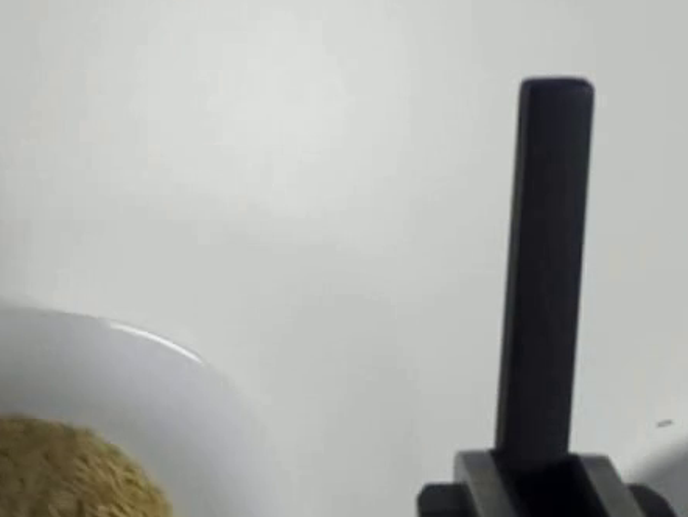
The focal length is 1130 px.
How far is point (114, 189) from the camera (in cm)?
32.4
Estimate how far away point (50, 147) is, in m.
0.32
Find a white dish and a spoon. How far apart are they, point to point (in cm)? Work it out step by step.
White dish: pixel (52, 360), depth ≈ 32.3 cm
Spoon: pixel (547, 267), depth ≈ 16.0 cm
Difference across the image ≈ 11.3 cm
Depth difference = 32.3 − 16.0 = 16.3 cm
Total distance = √(difference across the image² + depth difference²) = √(11.3² + 16.3²) = 19.8 cm
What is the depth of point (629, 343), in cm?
41.4
